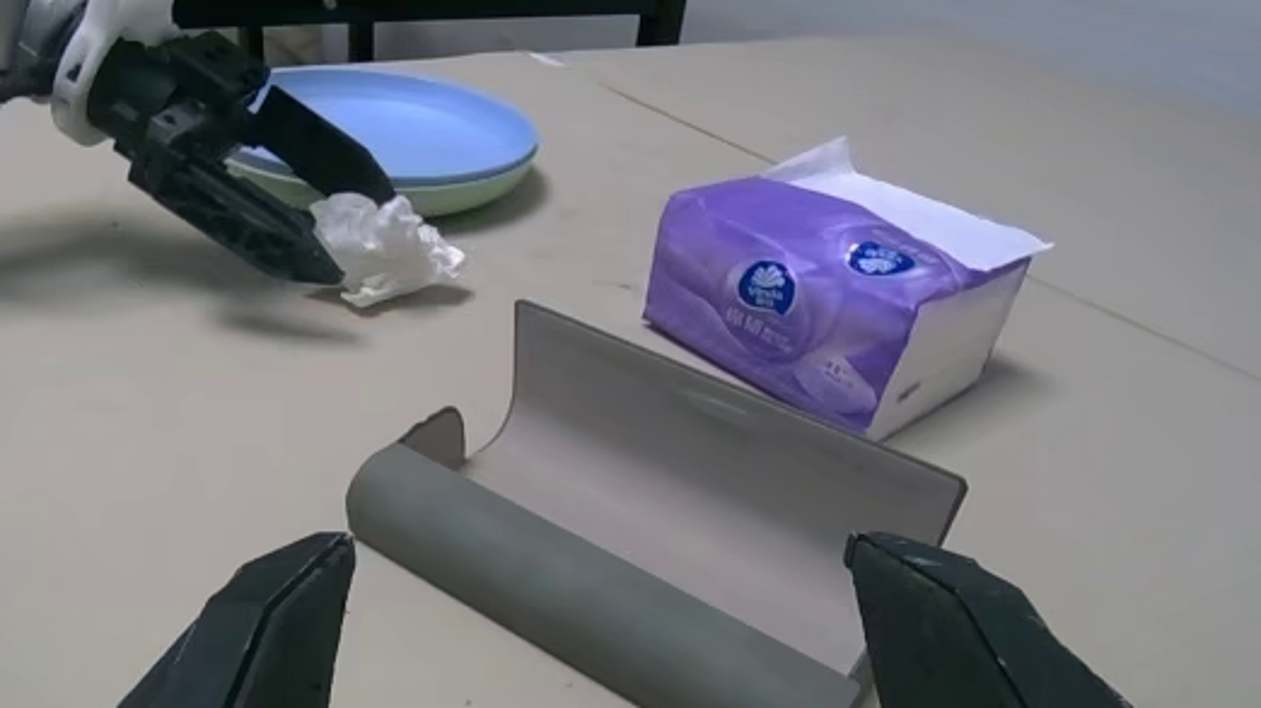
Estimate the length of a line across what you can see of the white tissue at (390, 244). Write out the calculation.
Real span ~ 3.9 cm
Opposite edges: (378, 206), (406, 293)
Span in pixels = sqrt((406 - 378)**2 + (293 - 206)**2) = 91 px
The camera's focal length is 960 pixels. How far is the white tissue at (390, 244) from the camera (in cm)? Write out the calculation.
Distance = focal length * real span / span in pixels = 960 * 3.9 / 91 = 41.1 cm
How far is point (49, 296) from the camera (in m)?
0.400
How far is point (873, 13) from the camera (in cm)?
143.8
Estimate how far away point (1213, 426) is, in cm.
40.8
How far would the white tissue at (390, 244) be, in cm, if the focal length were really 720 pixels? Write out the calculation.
Distance = focal length * real span / span in pixels = 720 * 3.9 / 91 = 30.9 cm
